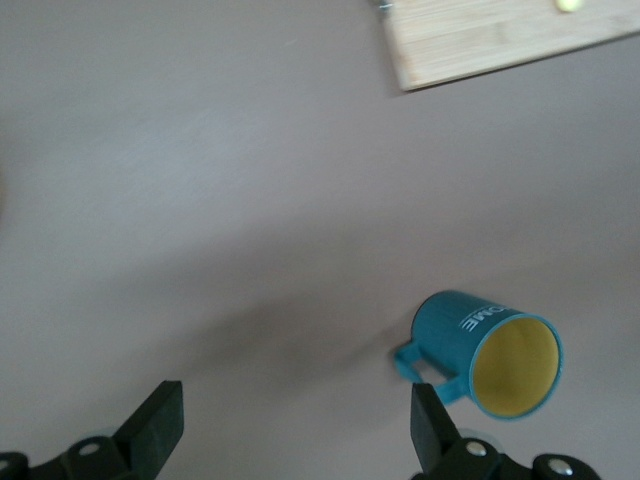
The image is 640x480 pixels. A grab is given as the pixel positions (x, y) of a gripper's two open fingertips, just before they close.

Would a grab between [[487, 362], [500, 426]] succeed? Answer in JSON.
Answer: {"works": true}

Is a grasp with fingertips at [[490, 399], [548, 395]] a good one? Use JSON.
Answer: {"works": false, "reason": "finger_hits_object"}

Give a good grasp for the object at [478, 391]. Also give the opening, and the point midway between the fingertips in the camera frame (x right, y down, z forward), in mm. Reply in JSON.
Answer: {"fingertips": [[436, 399], [478, 295]], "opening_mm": 90, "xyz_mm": [108, 83, 309]}

